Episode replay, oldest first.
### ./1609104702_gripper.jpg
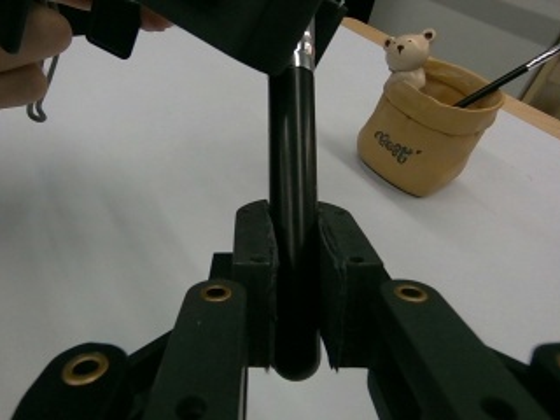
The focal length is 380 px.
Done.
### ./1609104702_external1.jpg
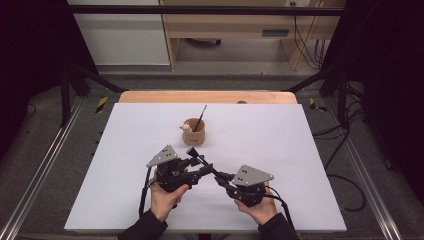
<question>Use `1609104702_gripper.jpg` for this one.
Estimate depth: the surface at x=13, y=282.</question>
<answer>Depth: 20.0 centimeters.</answer>
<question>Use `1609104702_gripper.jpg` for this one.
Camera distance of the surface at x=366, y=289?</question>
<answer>Approximately 7.0 centimeters.</answer>
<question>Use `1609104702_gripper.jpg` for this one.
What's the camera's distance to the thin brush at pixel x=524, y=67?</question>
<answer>The thin brush at pixel x=524, y=67 sits about 26.2 centimeters away.</answer>
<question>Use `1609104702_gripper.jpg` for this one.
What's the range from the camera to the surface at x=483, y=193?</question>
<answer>The camera is 31.6 centimeters from the surface at x=483, y=193.</answer>
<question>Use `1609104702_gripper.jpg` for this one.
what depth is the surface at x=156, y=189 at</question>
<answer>About 26.7 centimeters.</answer>
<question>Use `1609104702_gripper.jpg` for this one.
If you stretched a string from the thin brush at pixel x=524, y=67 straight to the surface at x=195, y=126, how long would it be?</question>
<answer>I get 24.7 centimeters.</answer>
